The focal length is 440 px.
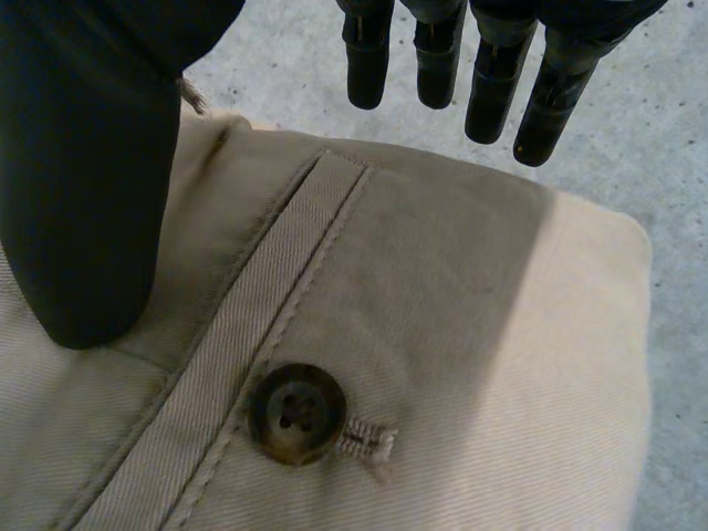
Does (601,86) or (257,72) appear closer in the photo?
(601,86)

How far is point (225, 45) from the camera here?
1.961 feet

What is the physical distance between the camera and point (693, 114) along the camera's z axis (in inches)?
17.87

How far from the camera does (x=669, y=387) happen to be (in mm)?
480

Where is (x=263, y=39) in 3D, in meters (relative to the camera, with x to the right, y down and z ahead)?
(-0.116, -0.299, 0.581)

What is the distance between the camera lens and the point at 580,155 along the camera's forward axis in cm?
48.7

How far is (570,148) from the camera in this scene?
1.604ft

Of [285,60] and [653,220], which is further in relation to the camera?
[285,60]

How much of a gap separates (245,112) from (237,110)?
0.012 m

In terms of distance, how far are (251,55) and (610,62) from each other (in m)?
0.438

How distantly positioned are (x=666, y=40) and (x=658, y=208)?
0.176 meters

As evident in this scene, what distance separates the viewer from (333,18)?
0.552 m

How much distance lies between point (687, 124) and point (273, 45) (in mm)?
495

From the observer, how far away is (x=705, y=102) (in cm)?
45.0

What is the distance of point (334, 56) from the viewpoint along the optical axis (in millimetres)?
556

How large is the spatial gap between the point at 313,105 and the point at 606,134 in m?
0.350

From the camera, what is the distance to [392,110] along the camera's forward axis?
541 millimetres

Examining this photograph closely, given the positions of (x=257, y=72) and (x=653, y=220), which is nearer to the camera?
(x=653, y=220)

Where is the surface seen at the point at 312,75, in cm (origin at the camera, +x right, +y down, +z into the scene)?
(-4.9, -24.3, 56.6)

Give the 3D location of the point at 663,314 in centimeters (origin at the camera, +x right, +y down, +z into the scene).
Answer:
(34.5, 5.8, 47.6)

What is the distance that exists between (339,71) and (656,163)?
38.2 centimetres
